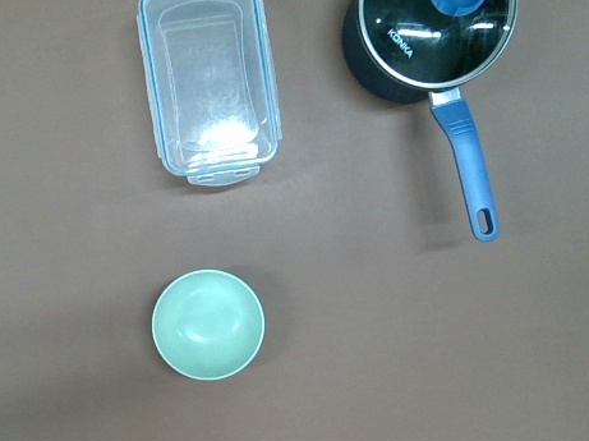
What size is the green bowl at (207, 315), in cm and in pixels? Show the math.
Actual size ≈ 13.6 cm
Opposite edges: (152, 325), (263, 325)
Apparent size = 263 - 152 = 111 px
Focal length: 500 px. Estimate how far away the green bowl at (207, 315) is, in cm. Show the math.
Depth = focal length × actual size / apparent size = 500 × 13.6 / 111 = 61.3 cm
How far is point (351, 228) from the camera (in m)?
0.625
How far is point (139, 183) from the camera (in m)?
0.613
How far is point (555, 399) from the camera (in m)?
0.655
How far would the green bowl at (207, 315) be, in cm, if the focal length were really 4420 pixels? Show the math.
Depth = focal length × actual size / apparent size = 4420 × 13.6 / 111 = 541.5 cm
